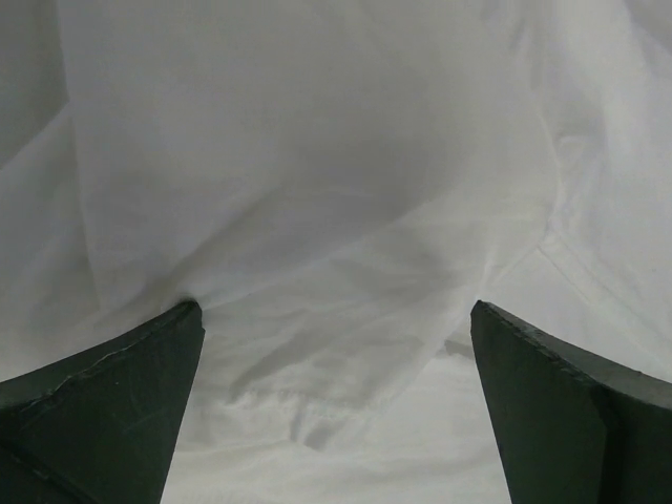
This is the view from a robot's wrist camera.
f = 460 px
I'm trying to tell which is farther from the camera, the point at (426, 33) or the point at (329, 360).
I'd go with the point at (329, 360).
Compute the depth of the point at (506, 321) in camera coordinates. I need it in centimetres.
The depth is 12.0 cm.
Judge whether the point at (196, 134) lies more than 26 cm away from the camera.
Nope
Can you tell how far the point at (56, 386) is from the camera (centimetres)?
Somewhere near 7.9 cm.
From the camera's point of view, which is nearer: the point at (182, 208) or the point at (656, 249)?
It's the point at (182, 208).
